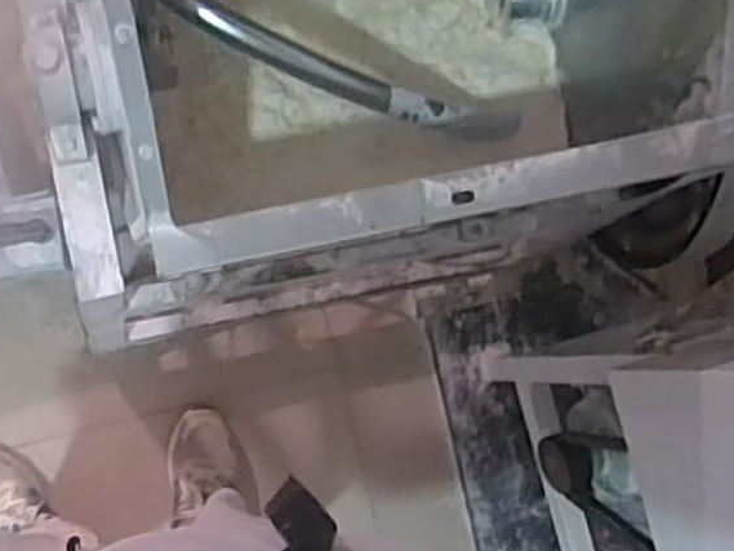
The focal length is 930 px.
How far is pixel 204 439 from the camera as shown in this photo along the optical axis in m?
1.50

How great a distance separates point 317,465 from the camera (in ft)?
5.36

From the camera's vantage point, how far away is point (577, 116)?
3.666 ft

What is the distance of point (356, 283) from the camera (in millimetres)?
1542

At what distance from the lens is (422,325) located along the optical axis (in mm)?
1705

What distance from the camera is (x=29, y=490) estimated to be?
1402mm

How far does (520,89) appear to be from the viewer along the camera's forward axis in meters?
1.09

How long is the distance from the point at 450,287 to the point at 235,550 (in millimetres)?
1216

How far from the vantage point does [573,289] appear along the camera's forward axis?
1.81m

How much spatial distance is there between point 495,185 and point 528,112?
0.33m

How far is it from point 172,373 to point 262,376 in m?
0.16

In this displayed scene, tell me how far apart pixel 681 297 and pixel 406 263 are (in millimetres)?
659

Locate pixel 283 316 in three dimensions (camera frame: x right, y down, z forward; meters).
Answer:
(-0.155, 0.076, 1.633)

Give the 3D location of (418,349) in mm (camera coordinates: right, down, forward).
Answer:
(85, 138, 1703)

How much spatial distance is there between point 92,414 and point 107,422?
0.095 ft

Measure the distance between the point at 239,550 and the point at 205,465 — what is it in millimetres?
1014

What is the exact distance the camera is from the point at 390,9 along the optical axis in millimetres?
1076

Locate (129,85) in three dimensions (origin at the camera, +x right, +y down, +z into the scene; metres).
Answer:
(-0.177, -0.137, 0.680)
